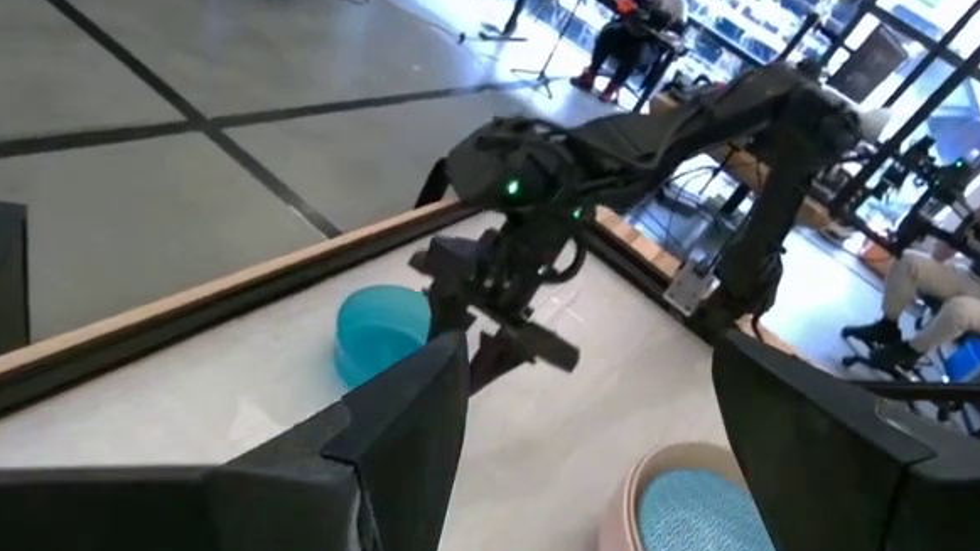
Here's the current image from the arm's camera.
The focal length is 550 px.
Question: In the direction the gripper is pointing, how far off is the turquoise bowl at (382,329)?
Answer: ~14.3 inches

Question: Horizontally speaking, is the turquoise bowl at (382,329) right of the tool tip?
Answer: no

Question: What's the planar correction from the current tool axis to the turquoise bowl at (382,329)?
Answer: left: 6.3 inches; down: 7.0 inches

